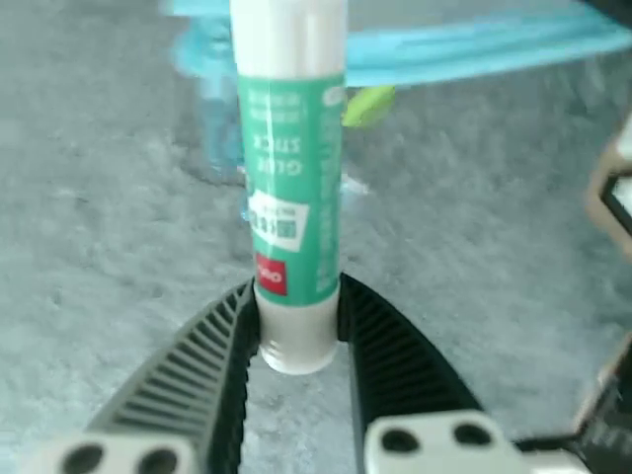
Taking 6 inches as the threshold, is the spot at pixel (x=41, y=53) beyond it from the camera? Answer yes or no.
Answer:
yes
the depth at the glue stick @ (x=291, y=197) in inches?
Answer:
3.6 inches
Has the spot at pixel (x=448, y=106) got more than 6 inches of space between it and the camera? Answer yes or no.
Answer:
yes
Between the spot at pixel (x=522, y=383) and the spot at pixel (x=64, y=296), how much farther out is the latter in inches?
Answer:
1.7 inches
